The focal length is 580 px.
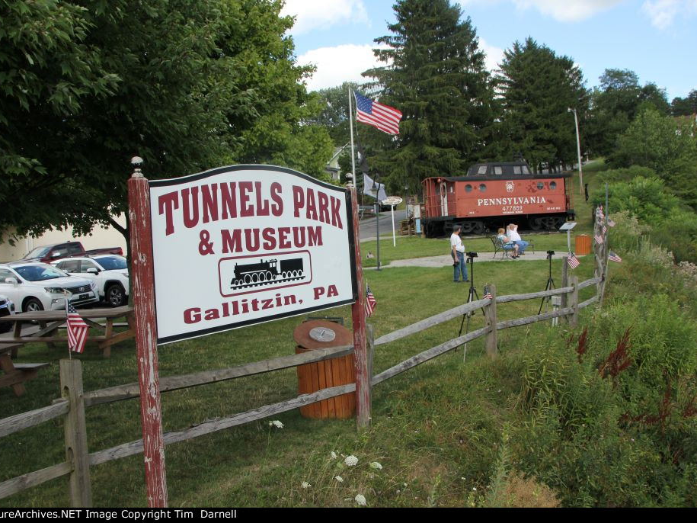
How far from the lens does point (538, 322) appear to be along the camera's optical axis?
949 centimetres

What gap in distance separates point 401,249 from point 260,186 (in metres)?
21.6

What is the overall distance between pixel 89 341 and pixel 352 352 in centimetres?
626

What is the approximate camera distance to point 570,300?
9.79 m

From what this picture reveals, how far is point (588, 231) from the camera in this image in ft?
96.4

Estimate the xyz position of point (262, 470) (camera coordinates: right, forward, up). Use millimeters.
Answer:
(-710, 4804, -1717)

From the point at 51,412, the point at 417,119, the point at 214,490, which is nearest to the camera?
the point at 51,412

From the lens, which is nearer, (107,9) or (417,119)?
(107,9)

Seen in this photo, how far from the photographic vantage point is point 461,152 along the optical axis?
47342 mm

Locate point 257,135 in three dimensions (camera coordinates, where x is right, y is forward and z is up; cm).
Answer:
(-280, 1786, 386)

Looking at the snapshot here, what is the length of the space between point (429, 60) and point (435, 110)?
13.8 ft

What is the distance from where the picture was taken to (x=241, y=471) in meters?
4.82

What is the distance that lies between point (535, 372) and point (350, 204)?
121 inches

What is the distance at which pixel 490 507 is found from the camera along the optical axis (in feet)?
14.0

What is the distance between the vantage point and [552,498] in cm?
470

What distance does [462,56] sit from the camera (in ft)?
153

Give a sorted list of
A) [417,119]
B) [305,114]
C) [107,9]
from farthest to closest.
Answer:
[417,119], [305,114], [107,9]

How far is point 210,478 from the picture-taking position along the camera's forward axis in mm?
4731

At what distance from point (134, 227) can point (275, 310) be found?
1372 mm

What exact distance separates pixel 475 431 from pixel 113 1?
570 centimetres

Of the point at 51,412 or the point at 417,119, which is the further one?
the point at 417,119

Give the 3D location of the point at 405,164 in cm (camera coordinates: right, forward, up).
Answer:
(420, 4290, 714)

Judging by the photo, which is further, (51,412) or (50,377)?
(50,377)
